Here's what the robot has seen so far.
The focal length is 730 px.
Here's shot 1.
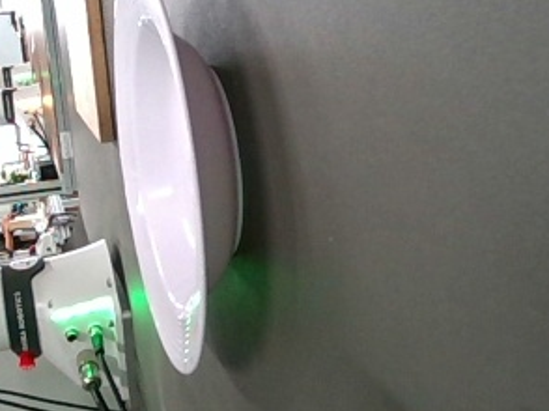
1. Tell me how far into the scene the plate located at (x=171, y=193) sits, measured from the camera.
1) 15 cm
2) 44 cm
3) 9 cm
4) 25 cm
2)
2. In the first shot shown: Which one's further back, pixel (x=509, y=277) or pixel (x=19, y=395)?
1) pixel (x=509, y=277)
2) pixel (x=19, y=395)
2)
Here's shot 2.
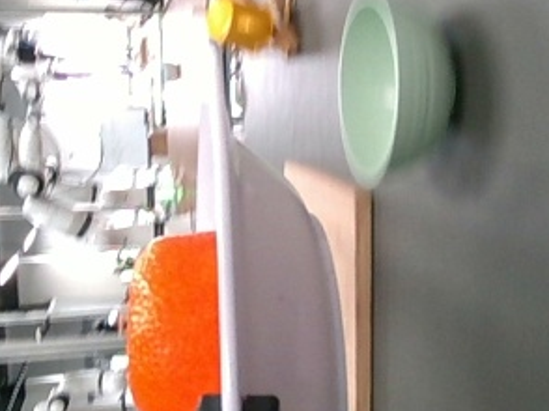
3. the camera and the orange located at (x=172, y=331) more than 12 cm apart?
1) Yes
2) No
1)
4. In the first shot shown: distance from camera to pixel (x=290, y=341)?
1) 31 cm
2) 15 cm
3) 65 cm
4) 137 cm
1)
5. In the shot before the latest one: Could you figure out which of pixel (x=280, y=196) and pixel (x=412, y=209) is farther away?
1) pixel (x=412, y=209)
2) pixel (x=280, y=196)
2)
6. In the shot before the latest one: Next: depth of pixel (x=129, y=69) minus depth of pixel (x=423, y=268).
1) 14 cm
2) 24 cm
2)
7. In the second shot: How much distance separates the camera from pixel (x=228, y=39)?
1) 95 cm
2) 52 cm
1)
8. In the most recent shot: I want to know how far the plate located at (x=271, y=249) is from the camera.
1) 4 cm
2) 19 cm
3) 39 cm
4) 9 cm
2)
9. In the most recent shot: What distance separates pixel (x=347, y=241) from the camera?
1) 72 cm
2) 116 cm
1)
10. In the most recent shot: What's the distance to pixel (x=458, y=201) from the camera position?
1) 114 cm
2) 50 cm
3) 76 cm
2)
